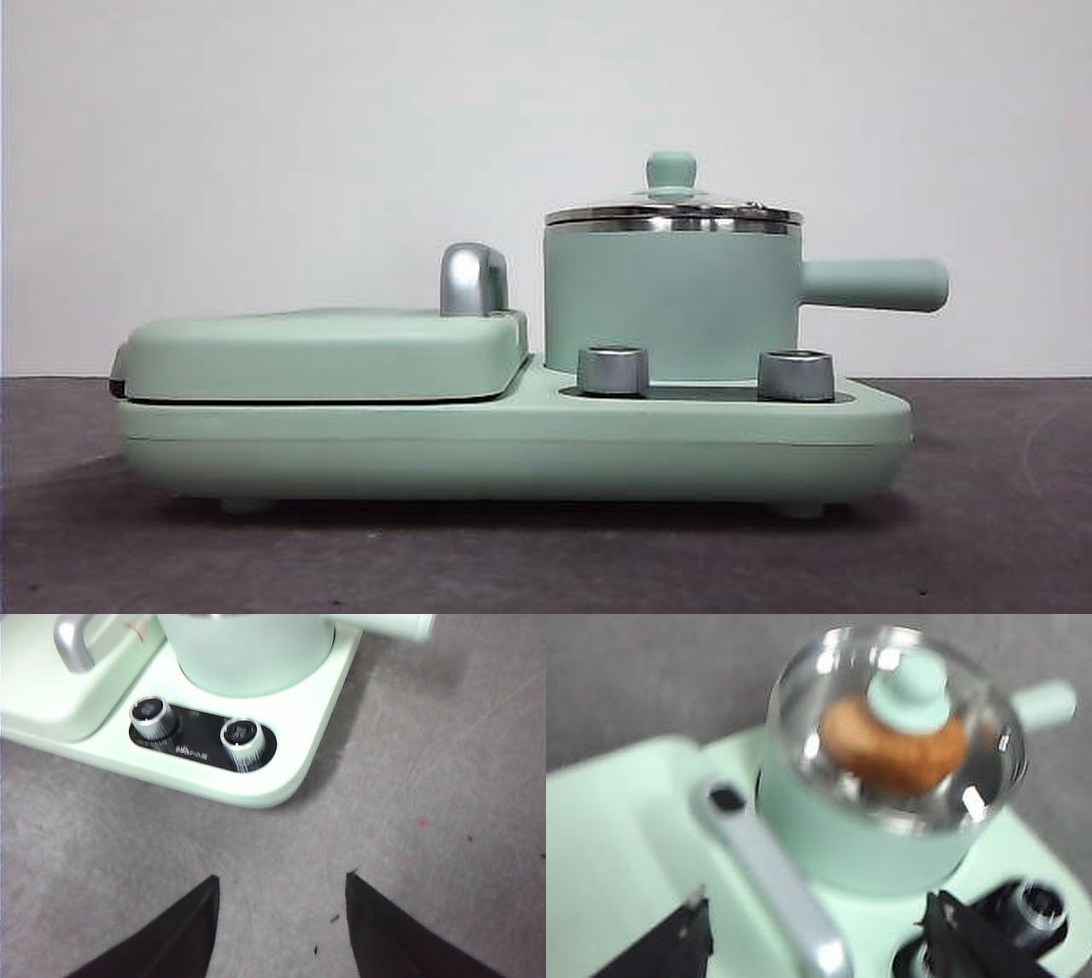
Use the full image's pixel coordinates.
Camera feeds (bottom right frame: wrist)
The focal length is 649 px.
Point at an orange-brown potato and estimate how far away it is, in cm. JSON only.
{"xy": [889, 744], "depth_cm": 39.2}
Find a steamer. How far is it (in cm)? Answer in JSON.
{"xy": [853, 836], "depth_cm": 36.0}
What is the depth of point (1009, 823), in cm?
47.6
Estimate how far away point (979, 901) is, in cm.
42.7
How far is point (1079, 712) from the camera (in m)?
0.649
